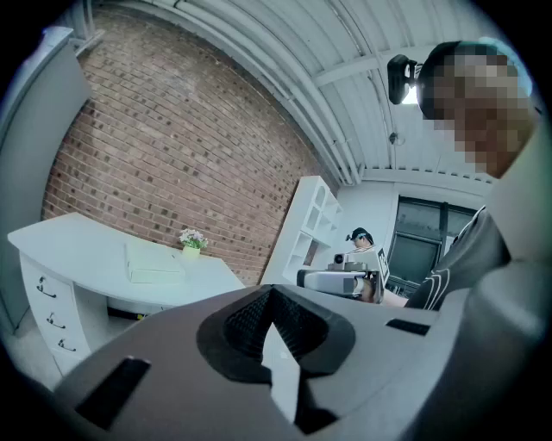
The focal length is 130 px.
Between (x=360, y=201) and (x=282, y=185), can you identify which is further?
(x=360, y=201)

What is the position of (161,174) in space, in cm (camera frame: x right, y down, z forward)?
(-78.8, -32.1, 71.3)

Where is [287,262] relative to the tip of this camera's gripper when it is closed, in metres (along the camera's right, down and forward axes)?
(0.126, 0.379, 1.179)

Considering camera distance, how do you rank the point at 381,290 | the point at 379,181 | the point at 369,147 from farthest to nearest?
the point at 379,181
the point at 369,147
the point at 381,290

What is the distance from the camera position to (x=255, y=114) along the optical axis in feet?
3.563

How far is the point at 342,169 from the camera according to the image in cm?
196.9

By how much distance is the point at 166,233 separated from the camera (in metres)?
0.795

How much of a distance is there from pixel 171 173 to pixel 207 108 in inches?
24.18

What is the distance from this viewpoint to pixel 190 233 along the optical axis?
2.700ft

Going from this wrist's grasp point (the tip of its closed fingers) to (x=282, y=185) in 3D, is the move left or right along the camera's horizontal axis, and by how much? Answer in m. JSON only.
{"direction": "right", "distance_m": 0.084}

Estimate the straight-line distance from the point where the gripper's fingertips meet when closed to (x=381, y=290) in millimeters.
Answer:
178

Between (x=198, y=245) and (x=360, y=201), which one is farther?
(x=360, y=201)

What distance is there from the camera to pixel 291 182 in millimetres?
1567

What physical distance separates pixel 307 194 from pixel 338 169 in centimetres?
115.4

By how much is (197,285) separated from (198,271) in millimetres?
152

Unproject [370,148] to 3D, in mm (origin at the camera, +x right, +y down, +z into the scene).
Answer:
(1608, -1207, 1729)

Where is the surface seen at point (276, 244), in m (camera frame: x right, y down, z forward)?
(0.021, 0.275, 1.465)

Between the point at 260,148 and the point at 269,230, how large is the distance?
88.1 cm

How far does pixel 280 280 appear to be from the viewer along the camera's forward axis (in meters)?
1.257

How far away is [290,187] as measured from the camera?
5.152 feet

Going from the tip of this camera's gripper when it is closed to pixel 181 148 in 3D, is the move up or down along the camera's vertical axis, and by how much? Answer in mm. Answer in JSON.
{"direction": "up", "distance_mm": 580}

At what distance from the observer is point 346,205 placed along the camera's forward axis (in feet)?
7.420

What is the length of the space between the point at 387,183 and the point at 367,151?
72.2cm

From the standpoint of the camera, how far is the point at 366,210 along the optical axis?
2.023 m

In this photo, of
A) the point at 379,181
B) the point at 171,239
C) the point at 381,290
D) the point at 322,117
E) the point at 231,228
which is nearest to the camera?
the point at 381,290

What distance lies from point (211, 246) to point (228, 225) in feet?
0.782

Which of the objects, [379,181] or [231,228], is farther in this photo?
[379,181]
